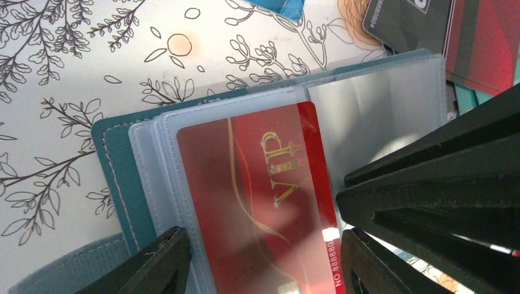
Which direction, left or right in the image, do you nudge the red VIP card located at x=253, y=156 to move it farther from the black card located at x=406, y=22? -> left
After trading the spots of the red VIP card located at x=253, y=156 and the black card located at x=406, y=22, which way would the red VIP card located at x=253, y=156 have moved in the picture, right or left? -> right
